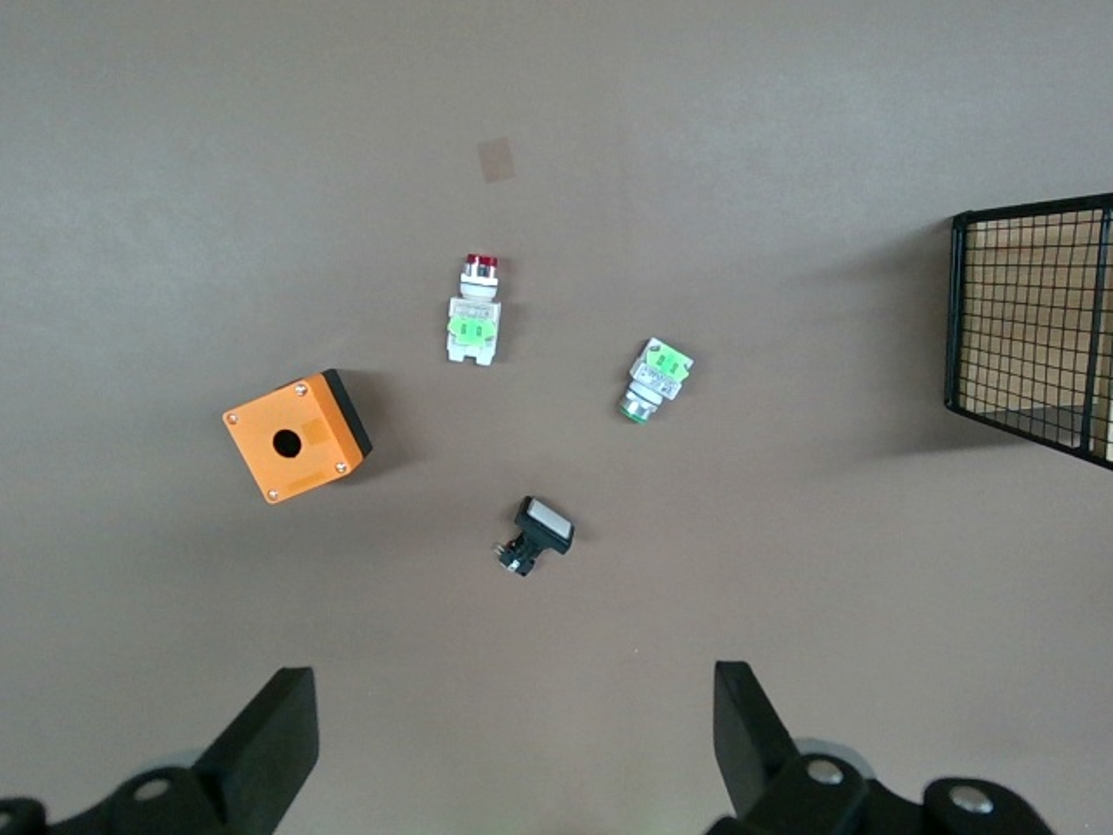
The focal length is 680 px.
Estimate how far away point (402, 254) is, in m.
0.525
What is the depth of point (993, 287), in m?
0.510
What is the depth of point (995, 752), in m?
0.636
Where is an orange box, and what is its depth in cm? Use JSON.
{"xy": [299, 435], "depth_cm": 49.4}
